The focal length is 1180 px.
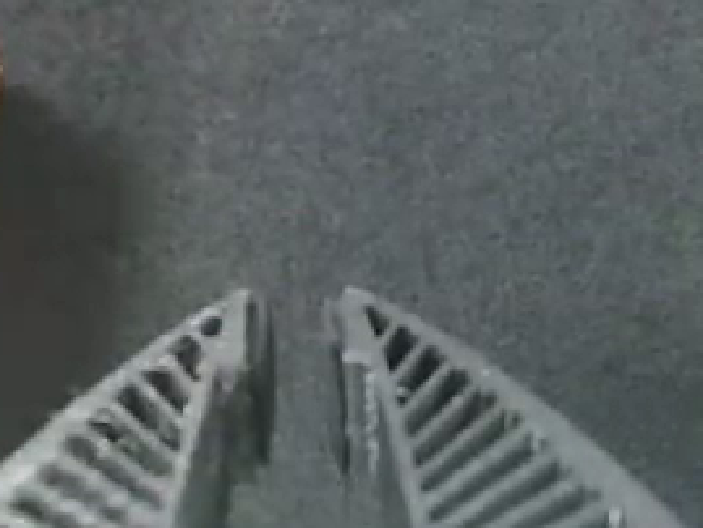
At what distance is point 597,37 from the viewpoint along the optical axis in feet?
0.732

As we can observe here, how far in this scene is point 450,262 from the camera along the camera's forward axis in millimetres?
202

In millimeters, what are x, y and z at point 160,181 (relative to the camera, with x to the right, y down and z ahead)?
(-34, -15, 210)

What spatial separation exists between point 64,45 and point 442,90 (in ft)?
0.237

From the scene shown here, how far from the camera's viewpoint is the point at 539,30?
224mm

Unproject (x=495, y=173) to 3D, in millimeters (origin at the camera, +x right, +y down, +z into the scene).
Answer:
(26, -16, 210)

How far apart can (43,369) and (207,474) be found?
0.090 metres

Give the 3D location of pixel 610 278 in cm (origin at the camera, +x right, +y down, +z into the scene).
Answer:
(4.4, 0.2, 20.1)

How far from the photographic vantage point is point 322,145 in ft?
0.698

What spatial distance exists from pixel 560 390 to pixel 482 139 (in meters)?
0.049

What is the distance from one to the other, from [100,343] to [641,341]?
0.291 feet

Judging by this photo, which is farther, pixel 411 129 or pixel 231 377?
pixel 411 129

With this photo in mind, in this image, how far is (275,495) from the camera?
7.27 inches

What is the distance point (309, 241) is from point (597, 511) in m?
0.112

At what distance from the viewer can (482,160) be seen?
0.693ft

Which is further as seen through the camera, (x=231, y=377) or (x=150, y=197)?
(x=150, y=197)

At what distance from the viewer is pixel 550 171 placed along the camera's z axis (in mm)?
210

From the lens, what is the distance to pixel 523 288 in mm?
200

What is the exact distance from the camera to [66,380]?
0.193 meters

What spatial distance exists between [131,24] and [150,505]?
14.1 centimetres
